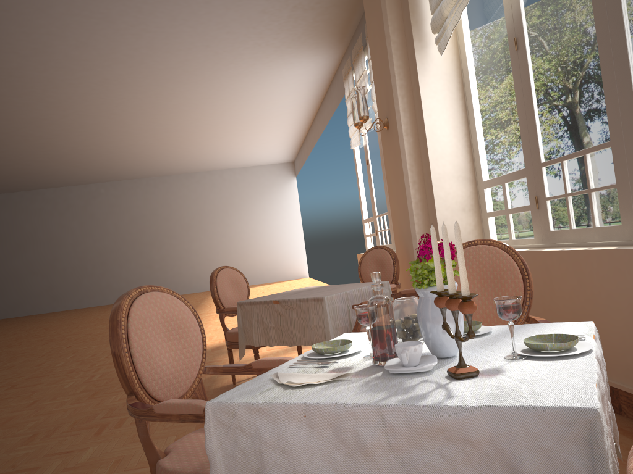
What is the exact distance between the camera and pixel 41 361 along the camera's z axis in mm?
6938

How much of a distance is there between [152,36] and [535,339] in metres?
7.07

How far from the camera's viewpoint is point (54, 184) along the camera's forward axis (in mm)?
17247

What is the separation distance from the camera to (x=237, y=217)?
60.7 feet

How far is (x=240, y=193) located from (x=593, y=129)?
16.3 meters

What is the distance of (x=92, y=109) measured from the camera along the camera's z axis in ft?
32.7

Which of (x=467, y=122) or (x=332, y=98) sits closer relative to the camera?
(x=467, y=122)

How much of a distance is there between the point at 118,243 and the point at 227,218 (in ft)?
11.9

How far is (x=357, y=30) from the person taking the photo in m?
7.73

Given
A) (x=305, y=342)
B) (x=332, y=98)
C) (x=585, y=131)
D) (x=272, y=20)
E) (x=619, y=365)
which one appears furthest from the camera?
(x=332, y=98)

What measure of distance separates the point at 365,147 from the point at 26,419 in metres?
5.35

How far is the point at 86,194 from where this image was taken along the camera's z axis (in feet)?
58.8

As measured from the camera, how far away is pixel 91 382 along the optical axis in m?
5.13

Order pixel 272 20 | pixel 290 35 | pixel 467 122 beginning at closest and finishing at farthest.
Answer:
pixel 467 122
pixel 272 20
pixel 290 35

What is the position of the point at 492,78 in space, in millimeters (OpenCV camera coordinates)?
(1217, -1144, 3794)

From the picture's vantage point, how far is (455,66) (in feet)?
14.0

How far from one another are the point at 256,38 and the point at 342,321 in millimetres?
5509

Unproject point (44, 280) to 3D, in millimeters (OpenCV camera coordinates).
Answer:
(-8792, 1192, 17698)

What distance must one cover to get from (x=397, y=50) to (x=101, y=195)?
615 inches

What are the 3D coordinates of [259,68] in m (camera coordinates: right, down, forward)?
(-0.93, -2.86, 8.95)

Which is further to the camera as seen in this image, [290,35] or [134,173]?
[134,173]

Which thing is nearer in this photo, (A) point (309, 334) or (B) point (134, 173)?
(A) point (309, 334)

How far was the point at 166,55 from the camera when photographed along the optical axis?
7.87 m
